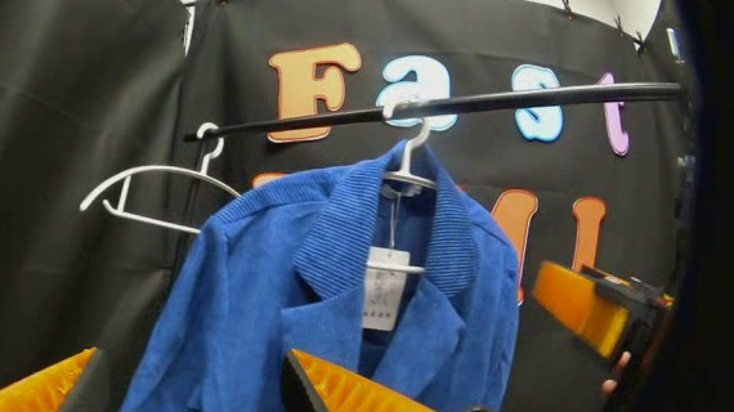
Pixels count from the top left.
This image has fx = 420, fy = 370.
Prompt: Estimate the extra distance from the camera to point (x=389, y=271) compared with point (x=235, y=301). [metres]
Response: I'd say 0.081 m.

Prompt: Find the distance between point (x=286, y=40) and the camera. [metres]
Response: I'd estimate 1.074 m.

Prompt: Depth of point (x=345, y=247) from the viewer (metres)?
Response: Approximately 0.353 m.

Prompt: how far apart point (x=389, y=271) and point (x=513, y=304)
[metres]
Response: The distance is about 0.164 m.

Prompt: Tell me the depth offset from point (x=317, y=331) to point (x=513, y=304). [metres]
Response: Estimated 0.118 m.

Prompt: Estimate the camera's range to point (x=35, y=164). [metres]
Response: 0.571 m or so.

